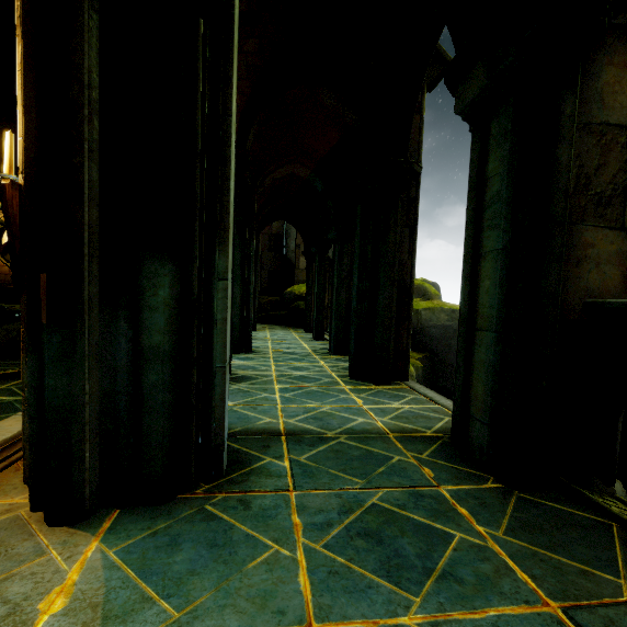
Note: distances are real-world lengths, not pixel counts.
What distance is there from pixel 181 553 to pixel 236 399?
264cm

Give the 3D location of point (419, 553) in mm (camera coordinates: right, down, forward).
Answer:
(531, 1209, 1719)

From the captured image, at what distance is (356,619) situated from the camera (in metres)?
1.33

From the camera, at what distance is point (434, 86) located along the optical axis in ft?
19.7

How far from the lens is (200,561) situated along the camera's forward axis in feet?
5.22

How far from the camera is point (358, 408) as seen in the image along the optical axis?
416 centimetres

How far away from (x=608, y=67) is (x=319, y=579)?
3.53 m

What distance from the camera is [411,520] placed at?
1.99 metres

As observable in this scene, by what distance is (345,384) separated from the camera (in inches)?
210

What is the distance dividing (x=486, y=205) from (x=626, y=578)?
8.04 feet

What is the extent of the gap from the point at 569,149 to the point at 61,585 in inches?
141

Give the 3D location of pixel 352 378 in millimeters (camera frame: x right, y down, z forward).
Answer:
(634, 1085, 5689)

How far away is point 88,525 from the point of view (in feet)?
5.94

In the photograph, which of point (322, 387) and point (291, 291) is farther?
point (291, 291)

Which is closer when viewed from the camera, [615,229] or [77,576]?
[77,576]

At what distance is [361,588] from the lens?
1483mm

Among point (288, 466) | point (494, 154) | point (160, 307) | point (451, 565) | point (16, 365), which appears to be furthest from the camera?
point (16, 365)

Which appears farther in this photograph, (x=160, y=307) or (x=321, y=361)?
(x=321, y=361)

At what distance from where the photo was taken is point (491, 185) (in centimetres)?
281

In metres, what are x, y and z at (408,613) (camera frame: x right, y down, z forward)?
(0.38, 1.21, 1.37)

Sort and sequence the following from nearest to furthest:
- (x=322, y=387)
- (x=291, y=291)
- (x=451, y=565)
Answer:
(x=451, y=565) < (x=322, y=387) < (x=291, y=291)

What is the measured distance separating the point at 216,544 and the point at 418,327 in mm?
14195

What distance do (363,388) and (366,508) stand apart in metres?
3.10
